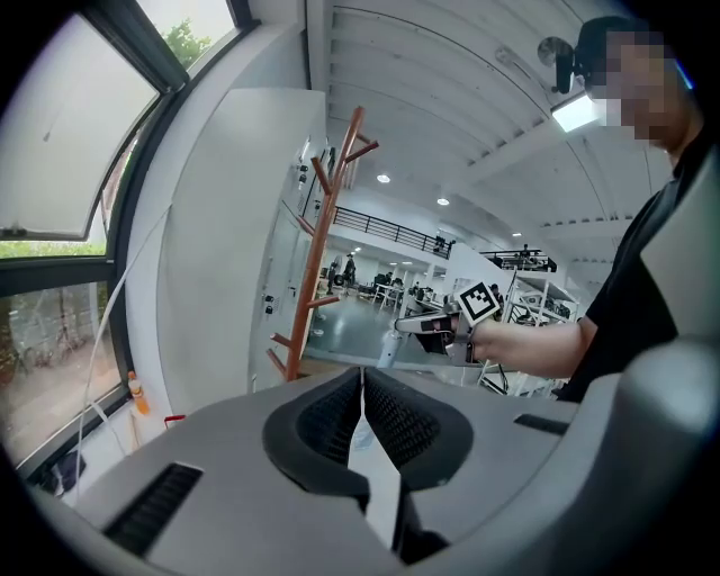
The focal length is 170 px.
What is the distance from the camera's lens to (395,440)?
0.230 ft

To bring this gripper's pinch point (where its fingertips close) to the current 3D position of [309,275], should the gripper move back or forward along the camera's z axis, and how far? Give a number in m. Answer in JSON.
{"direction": "forward", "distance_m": 0.302}

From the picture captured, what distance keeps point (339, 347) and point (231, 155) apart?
7.432ft

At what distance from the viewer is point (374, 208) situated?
5.170 meters

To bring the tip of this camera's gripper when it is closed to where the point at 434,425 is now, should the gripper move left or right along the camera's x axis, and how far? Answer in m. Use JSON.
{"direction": "right", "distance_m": 0.021}

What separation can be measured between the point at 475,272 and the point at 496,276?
940 millimetres

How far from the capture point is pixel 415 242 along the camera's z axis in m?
5.426

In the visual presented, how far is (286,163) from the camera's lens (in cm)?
42.6

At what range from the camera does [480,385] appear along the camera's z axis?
2.321 m

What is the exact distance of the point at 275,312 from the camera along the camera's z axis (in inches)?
27.43

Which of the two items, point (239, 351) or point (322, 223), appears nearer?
point (322, 223)

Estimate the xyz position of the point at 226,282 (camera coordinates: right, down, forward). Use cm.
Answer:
(-40.6, -1.2, 43.9)

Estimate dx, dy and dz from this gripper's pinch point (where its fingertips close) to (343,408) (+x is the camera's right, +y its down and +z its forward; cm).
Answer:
(-1.8, 1.6, -2.6)

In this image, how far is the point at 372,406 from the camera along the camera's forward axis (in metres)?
0.093

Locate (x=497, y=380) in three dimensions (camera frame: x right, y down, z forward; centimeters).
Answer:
(236.0, 162.4, 224.8)

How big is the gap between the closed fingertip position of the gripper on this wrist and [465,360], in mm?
272

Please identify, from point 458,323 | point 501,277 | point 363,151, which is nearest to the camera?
point 458,323

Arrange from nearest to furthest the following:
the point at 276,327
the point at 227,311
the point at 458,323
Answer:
the point at 458,323 → the point at 227,311 → the point at 276,327

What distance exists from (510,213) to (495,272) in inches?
157.19

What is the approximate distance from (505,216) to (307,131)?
10.106 ft

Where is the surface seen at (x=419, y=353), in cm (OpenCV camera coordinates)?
(101.1, 116.6, 276.4)

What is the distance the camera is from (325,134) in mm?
644

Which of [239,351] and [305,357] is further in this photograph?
[305,357]

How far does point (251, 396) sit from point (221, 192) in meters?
0.620

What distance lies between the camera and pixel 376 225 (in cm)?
530.7

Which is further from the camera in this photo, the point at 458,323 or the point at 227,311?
the point at 227,311

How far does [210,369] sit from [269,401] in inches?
26.36
